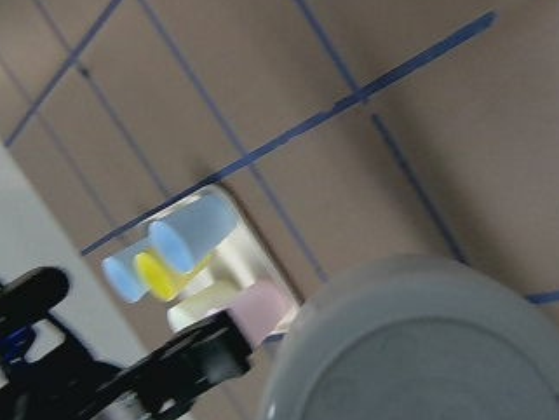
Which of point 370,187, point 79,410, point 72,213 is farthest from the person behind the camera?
point 72,213

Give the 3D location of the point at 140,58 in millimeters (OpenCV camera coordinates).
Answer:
(-167, -184, 994)

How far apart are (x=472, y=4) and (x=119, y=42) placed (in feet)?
1.79

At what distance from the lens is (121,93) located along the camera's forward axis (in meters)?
1.08

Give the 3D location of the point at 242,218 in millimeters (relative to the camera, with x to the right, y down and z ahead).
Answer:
(-45, 10, 1019)

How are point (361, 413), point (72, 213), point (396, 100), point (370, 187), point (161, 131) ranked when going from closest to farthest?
point (361, 413) < point (396, 100) < point (370, 187) < point (161, 131) < point (72, 213)

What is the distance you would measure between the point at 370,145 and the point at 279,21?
0.478ft

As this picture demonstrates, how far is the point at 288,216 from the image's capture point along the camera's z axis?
0.94 meters

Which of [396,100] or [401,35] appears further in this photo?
[396,100]

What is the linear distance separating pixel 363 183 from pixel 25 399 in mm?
435

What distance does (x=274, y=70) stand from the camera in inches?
32.05

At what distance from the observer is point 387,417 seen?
0.440 feet

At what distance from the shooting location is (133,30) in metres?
0.97

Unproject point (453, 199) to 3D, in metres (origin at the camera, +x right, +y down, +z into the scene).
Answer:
(0.157, -0.009, 0.718)

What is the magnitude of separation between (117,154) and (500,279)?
65.5 centimetres

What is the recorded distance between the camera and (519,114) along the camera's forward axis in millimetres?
609

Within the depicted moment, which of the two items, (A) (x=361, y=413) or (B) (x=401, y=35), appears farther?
(B) (x=401, y=35)

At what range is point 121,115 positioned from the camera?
1118 millimetres

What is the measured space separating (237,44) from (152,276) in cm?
40.4

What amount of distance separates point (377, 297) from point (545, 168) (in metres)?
0.52

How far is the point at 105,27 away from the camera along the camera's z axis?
3.337 feet

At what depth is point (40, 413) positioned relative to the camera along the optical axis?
17.66 inches

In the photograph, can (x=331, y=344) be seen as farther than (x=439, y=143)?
No
